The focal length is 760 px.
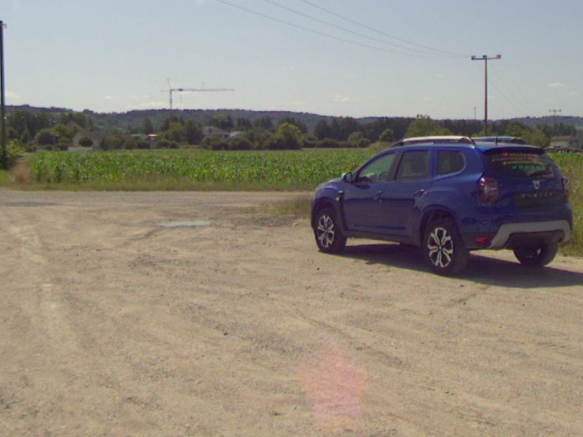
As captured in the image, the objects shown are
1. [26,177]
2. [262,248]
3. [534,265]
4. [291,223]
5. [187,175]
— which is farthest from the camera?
[26,177]

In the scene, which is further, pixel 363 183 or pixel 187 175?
pixel 187 175

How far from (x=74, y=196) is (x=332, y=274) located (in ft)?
46.6

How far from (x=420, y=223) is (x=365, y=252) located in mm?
1366

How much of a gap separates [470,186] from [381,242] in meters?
3.60

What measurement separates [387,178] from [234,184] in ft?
49.5

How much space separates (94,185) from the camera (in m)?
25.2

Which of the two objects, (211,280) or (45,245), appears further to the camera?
(45,245)

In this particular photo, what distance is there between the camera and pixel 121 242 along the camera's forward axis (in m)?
12.0

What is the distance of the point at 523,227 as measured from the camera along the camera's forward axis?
9176mm

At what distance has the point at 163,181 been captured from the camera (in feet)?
83.1

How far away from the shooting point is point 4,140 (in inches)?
1723

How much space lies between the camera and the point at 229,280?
8538 mm

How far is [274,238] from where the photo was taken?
1270cm

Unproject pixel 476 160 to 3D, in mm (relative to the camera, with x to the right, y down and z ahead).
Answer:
(2252, -682, 9206)

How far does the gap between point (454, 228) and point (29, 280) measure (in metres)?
4.95

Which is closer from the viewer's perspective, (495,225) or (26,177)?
(495,225)

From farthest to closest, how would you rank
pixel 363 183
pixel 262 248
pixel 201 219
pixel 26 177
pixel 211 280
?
pixel 26 177 > pixel 201 219 > pixel 262 248 > pixel 363 183 > pixel 211 280

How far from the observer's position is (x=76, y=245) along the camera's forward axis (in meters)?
11.8

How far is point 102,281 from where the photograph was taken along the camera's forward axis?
8.56m

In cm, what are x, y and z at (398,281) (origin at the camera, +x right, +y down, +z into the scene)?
(118, 66, 848)

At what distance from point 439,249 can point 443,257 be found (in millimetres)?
275

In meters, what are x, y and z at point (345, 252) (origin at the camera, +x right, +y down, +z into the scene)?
(0.78, 0.47, 10.94)
